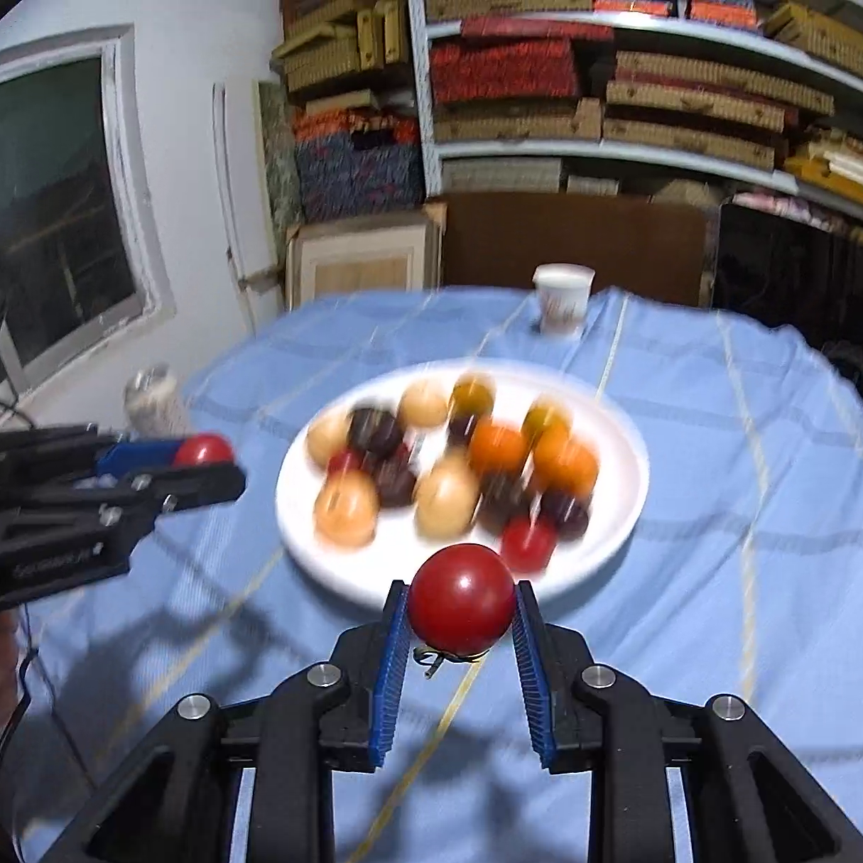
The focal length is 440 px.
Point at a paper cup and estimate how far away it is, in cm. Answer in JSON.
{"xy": [564, 285], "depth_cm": 46.8}
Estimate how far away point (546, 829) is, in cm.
14.5
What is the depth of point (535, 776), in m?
0.17
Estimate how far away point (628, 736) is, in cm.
6.1
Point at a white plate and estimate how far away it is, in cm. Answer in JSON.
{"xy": [374, 562], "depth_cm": 26.4}
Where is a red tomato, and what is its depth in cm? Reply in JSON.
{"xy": [461, 594], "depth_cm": 10.7}
